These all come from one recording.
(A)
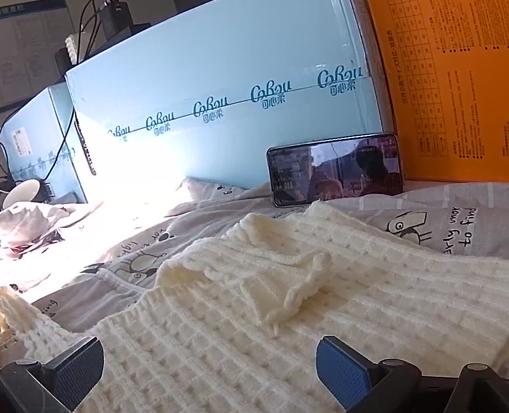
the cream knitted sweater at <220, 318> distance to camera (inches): 9.2
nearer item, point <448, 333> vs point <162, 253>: point <448, 333>
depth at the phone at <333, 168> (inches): 17.6
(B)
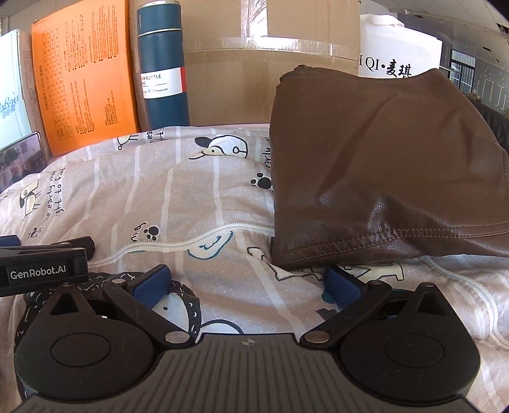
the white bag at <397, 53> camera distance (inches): 13.8
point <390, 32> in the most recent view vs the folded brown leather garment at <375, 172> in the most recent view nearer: folded brown leather garment at <375, 172> in the most recent view
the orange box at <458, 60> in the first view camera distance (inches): 14.7
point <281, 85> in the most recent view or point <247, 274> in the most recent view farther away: point <281, 85> in the most recent view
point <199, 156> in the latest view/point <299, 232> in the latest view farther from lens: point <199, 156> in the latest view
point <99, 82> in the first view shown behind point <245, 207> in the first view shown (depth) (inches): 3.2
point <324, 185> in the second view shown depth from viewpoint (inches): 5.7
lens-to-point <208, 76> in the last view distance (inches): 13.6
